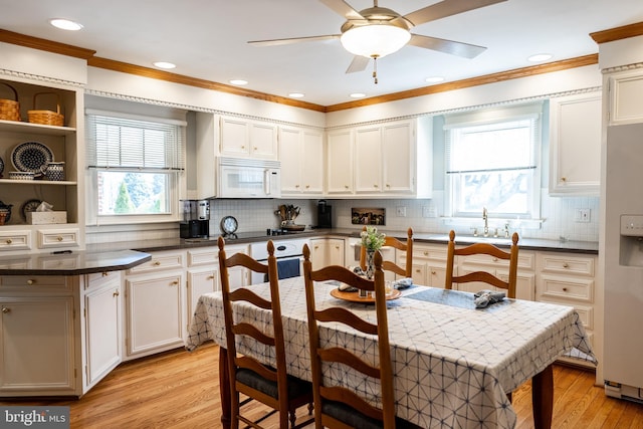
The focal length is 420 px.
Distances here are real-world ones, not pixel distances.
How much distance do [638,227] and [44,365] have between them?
3827 millimetres

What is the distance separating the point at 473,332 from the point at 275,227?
365cm

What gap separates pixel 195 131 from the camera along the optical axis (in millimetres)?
4352

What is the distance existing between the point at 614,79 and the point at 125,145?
3899 millimetres

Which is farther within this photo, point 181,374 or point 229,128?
point 229,128

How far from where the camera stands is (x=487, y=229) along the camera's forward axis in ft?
13.6

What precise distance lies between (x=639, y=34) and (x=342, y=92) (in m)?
2.57

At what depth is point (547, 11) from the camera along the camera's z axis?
2518mm

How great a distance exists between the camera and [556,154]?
11.4ft

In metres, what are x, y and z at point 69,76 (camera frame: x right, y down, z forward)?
(-1.84, -1.01, 3.11)

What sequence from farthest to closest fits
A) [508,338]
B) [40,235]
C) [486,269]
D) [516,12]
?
[486,269] > [40,235] > [516,12] > [508,338]

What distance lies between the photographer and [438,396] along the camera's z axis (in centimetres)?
143

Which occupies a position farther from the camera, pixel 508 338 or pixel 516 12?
pixel 516 12

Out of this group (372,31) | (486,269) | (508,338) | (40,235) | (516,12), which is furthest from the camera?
(486,269)

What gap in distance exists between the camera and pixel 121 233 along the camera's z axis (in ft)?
12.6

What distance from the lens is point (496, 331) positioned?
5.56ft

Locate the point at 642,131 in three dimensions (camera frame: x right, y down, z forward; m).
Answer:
(1.96, -0.51, 2.59)

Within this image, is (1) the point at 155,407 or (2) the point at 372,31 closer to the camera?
(2) the point at 372,31

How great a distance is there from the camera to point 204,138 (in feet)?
13.9

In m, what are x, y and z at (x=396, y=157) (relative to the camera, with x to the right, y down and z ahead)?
(0.82, -0.63, 4.65)

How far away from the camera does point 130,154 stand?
12.8 feet

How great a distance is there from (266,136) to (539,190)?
9.07 ft

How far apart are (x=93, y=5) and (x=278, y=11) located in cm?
106
